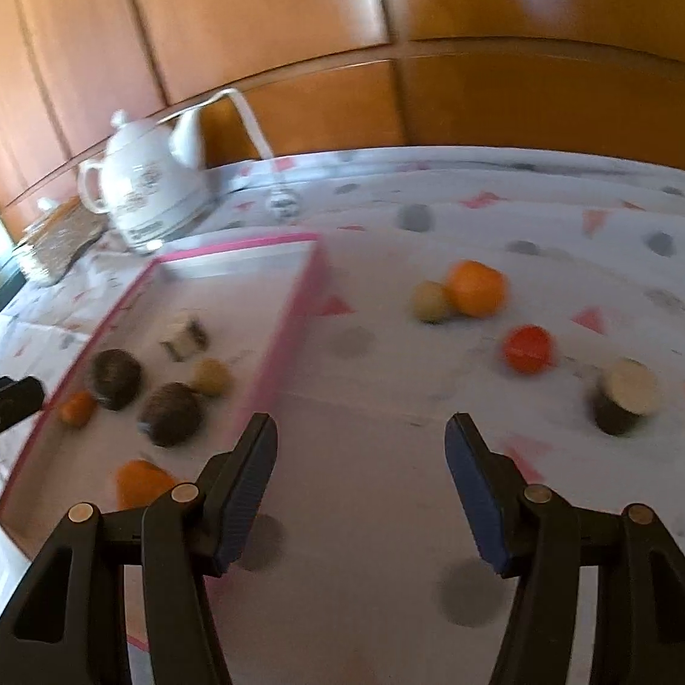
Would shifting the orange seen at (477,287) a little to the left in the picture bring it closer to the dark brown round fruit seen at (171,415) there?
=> yes
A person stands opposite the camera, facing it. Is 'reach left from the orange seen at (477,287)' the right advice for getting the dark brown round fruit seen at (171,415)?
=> no
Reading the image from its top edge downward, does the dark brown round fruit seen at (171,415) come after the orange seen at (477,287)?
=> yes
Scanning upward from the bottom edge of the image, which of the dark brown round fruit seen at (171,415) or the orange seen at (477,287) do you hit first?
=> the dark brown round fruit
